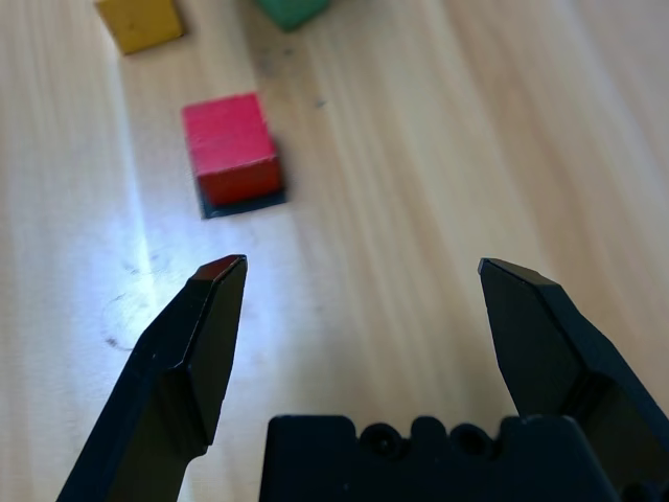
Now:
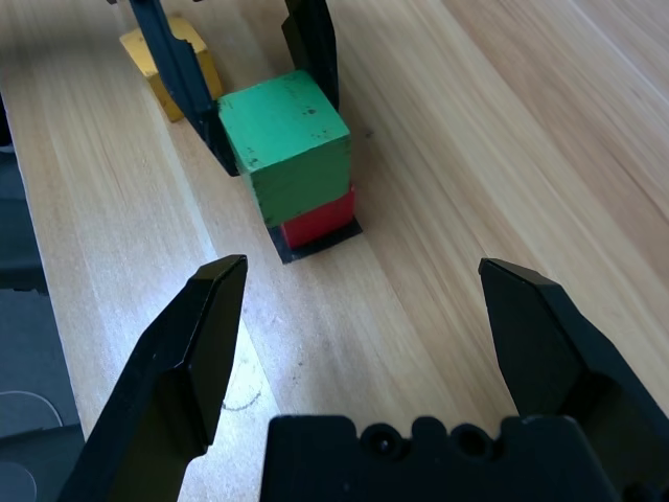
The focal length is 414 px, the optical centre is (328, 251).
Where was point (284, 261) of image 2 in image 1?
[204, 217]
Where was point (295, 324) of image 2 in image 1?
hidden
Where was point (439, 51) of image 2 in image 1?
[414, 31]
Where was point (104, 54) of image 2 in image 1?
out of view
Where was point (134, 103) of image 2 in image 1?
[89, 27]
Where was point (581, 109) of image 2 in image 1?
[541, 119]
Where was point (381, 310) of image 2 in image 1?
[285, 281]
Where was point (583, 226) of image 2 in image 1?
[507, 237]
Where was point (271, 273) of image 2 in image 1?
[188, 226]
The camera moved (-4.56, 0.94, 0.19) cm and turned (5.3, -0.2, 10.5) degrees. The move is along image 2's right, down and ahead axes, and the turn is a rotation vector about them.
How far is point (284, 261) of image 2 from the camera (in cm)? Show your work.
Same point in image 1: (204, 217)
Lens distortion: small
With the camera's turn undone = (204, 217) rotated by (-5.3, 0.2, -10.5) degrees = (205, 278)
Parallax in x = 205 - 284 = -79 px
Pixels from centre = 205 - 328 = -123 px
Depth = (focal length * move right - pixels from centre * move ahead) / parallax = (414 * (-4.56) - (-123) * 0.19) / (-79) = (-1887.84 - (-23.37)) / (-79) = -1864.47 / (-79) = 23.6 cm
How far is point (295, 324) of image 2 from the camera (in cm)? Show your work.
Same point in image 1: hidden, so can't triangulate
Depth ~ 22.0 cm
